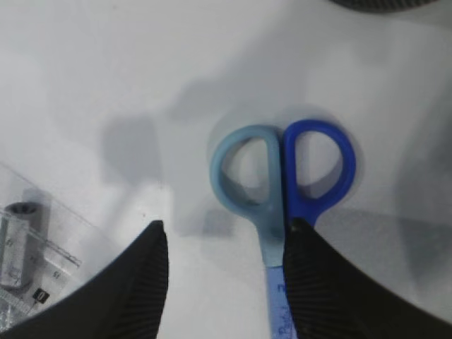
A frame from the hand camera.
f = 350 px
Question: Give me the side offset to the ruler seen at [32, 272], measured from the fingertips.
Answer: 7.2 centimeters to the left

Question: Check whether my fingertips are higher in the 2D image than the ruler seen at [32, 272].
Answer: yes

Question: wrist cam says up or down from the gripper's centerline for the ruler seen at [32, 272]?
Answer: down

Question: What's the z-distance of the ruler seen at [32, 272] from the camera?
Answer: 13.1 centimeters

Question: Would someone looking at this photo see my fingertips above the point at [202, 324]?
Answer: yes

